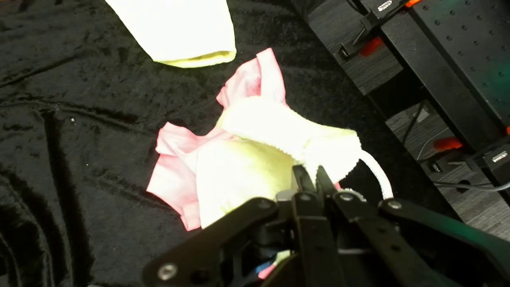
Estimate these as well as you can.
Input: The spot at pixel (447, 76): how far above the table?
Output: Around 6.6 centimeters.
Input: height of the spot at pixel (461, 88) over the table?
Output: Around 6.6 centimeters.
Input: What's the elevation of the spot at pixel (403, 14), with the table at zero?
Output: Around 6.8 centimeters.
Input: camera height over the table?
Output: Around 44.5 centimeters.
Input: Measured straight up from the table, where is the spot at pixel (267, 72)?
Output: Around 2.7 centimeters.
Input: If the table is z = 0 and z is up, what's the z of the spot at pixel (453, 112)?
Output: Around 6.5 centimeters.
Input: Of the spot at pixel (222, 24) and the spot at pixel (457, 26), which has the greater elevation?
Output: The spot at pixel (457, 26).
